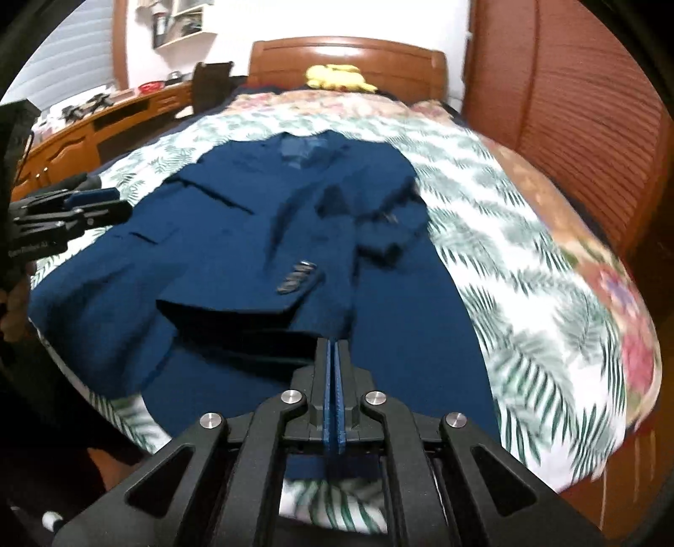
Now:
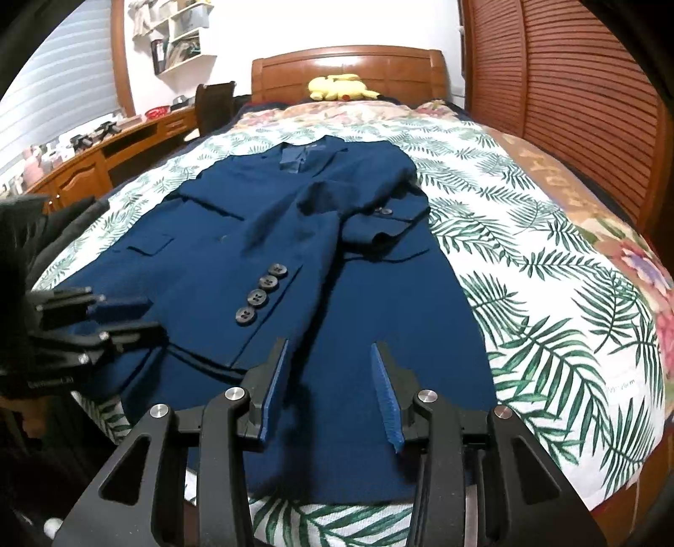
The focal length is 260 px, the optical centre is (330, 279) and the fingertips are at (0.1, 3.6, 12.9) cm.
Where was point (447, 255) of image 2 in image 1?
[446, 267]
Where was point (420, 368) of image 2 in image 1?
[424, 370]
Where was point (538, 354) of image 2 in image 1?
[519, 360]
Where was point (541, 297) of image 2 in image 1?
[524, 311]
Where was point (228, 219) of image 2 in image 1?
[236, 211]
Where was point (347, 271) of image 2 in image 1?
[363, 276]
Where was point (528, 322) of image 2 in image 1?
[512, 331]
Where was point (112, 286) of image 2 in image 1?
[116, 274]
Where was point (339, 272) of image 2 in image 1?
[358, 276]
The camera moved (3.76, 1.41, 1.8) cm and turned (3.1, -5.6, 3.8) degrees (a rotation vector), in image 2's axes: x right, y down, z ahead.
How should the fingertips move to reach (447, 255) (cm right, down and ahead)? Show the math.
In image 1: (446, 267)
Lens distortion: small
With the camera's turn undone = (446, 267) rotated by (-3.1, 5.6, -3.8) degrees = (477, 272)
Parallax in x = 477 − 447 = 30 px
Pixels from centre = 477 − 330 = 147 px
Depth = (focal length × move right − pixels from centre × move ahead) ÷ parallax = (260 × 3.76 − 147 × 1.8) ÷ 30 = (977.6 − 264.6) ÷ 30 = 713 ÷ 30 = 23.8 cm
Right of the camera ≈ 11.6 cm
Down from the camera ≈ -2.3 cm
Offset = (right, down, depth) − fingertips = (11.6, -2.3, 23.8) − (0.1, 3.6, 12.9) = (11.5, -5.9, 10.9) cm
Is that point where the fingertips would close? no
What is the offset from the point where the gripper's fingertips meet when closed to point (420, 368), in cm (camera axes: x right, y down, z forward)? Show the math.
In image 1: (424, 370)
Lens distortion: too large to triangulate
Depth ≈ 12.4 cm
Right of the camera ≈ 4.7 cm
Down from the camera ≈ 4.7 cm
Offset = (right, down, depth) − fingertips = (4.7, 4.7, 12.4) − (0.1, 3.6, 12.9) = (4.6, 1.1, -0.5) cm
Is that point where the fingertips would close? maybe
